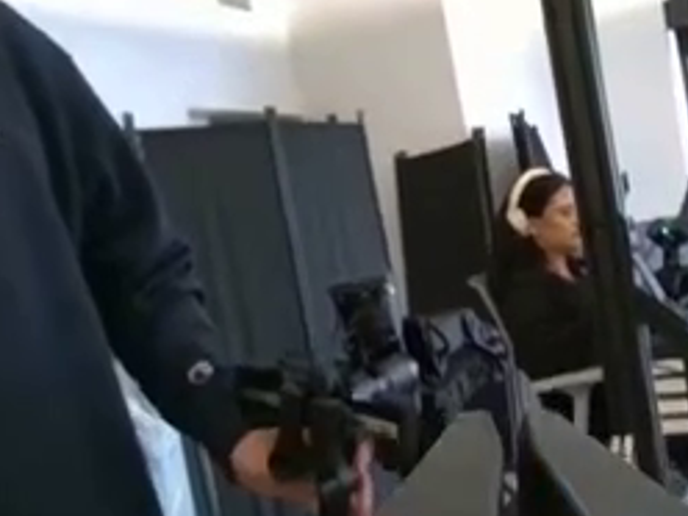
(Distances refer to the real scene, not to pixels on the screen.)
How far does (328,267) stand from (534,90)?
6.906 feet

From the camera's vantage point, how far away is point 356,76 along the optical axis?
16.539 feet

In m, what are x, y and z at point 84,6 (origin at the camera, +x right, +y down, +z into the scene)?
(-1.161, -1.132, 4.311)

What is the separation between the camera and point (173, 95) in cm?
452.4

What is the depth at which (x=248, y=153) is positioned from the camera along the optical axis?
3.44 meters

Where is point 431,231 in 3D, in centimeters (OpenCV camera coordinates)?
(44.8, -12.9, 455.3)

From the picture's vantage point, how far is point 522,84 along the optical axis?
506.8 cm

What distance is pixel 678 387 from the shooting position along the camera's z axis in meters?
1.97

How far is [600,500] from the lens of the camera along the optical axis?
0.253ft

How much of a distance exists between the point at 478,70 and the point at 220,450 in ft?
14.16

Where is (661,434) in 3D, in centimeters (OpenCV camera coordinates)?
(28.3, 15.7, 77.5)

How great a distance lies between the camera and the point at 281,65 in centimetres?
510.5

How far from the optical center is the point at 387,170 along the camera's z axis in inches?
189.09

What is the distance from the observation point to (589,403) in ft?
7.08
